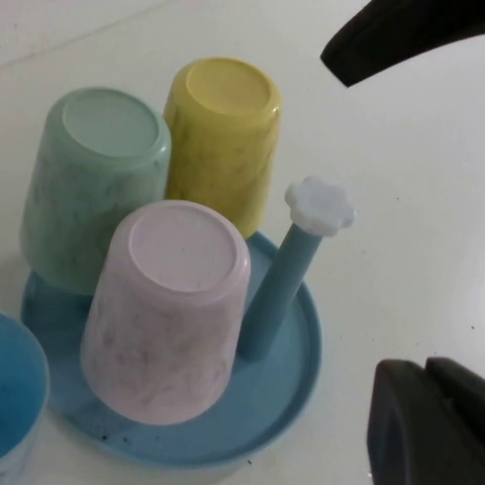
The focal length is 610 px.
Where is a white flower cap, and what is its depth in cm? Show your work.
Pixel: (321, 207)
Edge pixels: (291, 218), (347, 195)
Size in the image = √((347 - 291)² + (218 - 195)²) = 61 px
Physical size ≈ 3.1 cm
Depth = focal length · physical size / size in the image = 610 · 3.1 / 61 = 31.0 cm
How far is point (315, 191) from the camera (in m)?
0.307
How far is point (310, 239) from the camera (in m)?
0.316
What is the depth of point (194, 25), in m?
0.644
